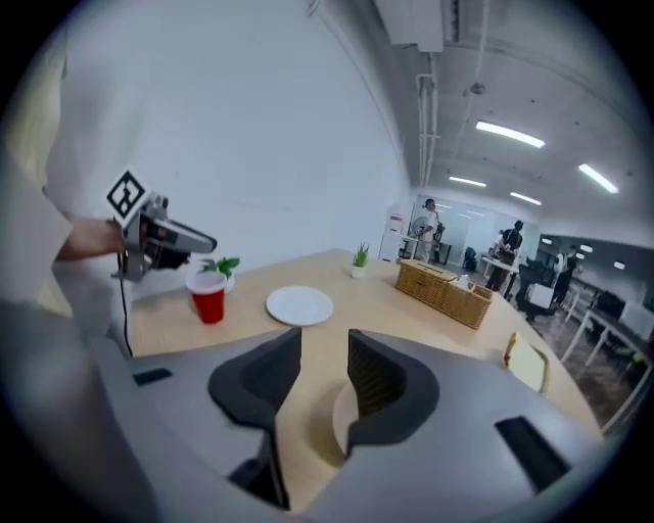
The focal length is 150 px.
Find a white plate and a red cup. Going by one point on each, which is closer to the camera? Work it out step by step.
White plate: at (299, 303), depth ≈ 36.4 cm
Red cup: at (207, 299), depth ≈ 22.1 cm
Depths: 22.1 < 36.4
Closer to the camera: red cup
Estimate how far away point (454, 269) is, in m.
3.776
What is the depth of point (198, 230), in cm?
37.9
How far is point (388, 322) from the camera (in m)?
0.331
